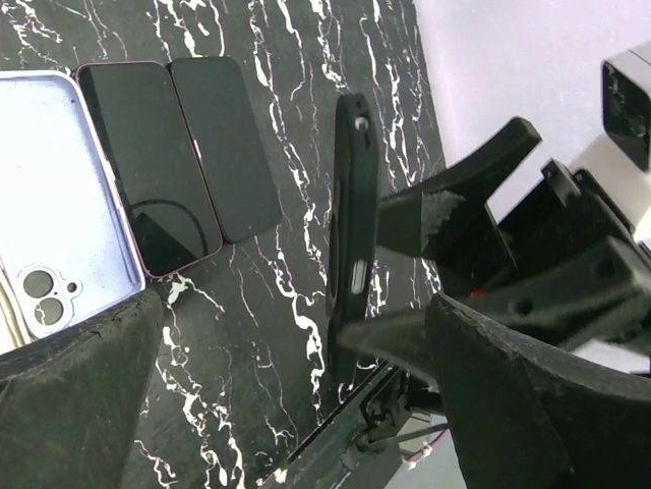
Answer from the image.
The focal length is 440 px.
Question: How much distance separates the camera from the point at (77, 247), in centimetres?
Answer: 26.2 cm

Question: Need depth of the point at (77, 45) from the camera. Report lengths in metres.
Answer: 0.272 m

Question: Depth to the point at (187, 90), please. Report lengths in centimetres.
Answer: 32.9 cm

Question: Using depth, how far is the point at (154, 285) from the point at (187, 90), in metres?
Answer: 0.149 m

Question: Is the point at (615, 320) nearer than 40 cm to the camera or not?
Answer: yes

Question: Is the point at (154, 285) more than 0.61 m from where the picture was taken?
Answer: no

